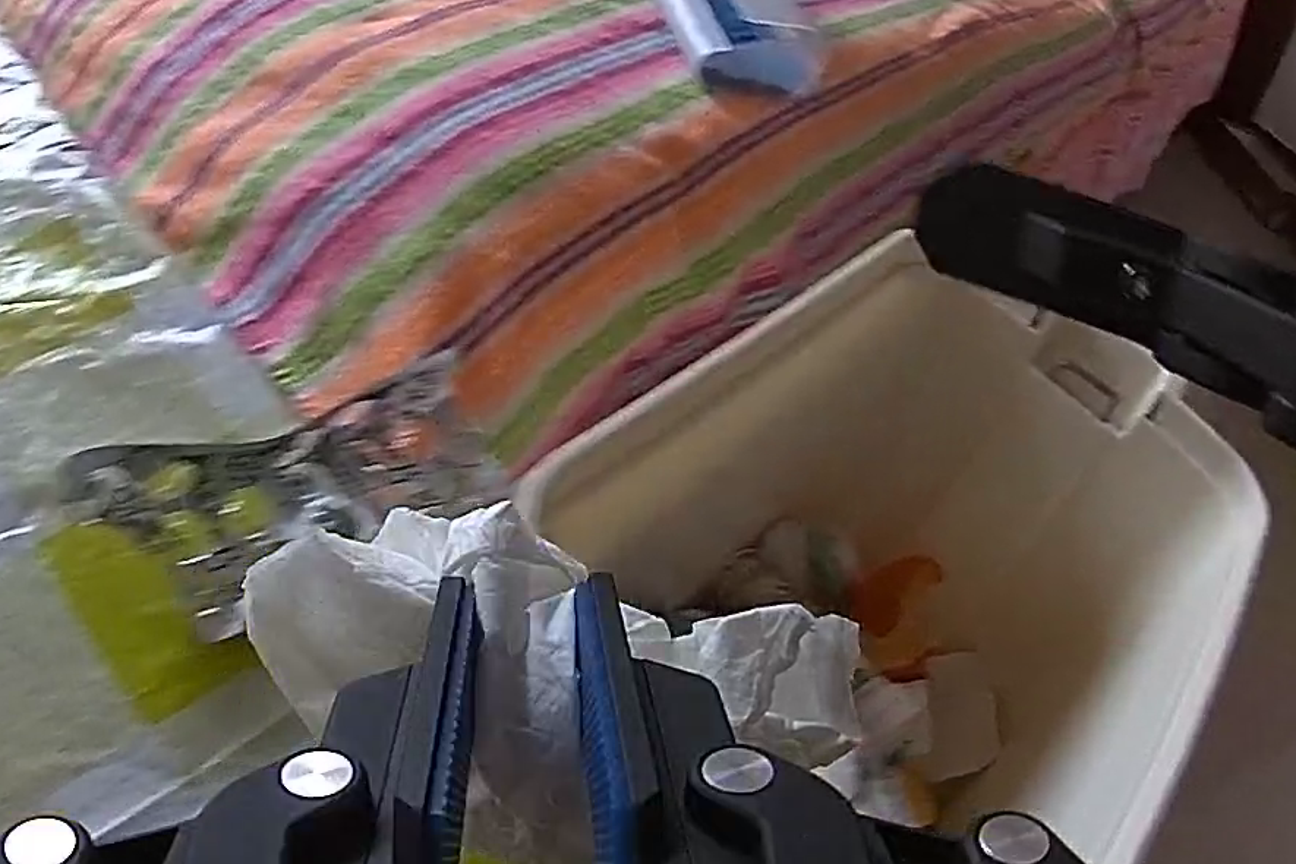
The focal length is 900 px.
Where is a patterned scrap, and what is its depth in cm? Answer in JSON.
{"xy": [174, 479], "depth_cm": 19.6}
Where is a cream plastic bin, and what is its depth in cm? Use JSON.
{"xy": [1214, 491], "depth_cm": 23.5}
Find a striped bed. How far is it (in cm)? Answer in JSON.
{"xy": [524, 38], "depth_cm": 35.3}
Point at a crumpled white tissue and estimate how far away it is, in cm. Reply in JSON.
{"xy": [349, 609], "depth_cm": 12.3}
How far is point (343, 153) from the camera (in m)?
0.301
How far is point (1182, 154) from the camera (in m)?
1.511
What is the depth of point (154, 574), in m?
0.180
